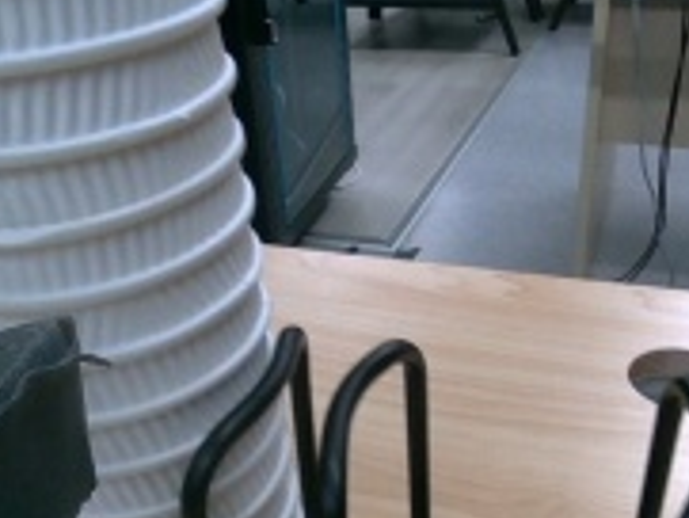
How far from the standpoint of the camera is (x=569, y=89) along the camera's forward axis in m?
2.825

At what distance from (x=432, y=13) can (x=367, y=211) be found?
6.857ft

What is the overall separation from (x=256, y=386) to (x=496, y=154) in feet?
7.388

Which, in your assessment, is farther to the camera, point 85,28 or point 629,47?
point 629,47

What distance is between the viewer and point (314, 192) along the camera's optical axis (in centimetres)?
202.2

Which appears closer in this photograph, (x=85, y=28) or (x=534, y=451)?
(x=85, y=28)

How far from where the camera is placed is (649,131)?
1.482 metres

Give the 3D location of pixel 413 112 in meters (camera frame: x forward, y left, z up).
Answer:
(2.731, -0.225, 0.474)

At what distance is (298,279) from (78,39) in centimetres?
36.0

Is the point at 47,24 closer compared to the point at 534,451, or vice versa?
the point at 47,24

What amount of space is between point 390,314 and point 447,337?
0.125 feet

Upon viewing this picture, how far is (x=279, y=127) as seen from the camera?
1749 mm

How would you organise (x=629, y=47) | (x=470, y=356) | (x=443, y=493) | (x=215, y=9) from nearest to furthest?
(x=215, y=9) < (x=443, y=493) < (x=470, y=356) < (x=629, y=47)

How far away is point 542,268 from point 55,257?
66.90 inches

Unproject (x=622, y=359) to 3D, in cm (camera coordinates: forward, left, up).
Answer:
(41.0, -13.9, -5.1)

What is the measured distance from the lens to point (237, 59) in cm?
152.5

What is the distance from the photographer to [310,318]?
46.5cm

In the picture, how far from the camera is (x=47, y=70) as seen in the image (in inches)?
5.73

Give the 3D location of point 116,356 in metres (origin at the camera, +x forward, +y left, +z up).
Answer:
(0.173, 0.048, -0.020)

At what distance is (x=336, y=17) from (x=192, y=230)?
1.973 m

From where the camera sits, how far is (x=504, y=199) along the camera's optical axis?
210.8 cm

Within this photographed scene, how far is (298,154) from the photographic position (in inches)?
73.83

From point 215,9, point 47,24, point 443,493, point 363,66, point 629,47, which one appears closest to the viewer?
point 47,24
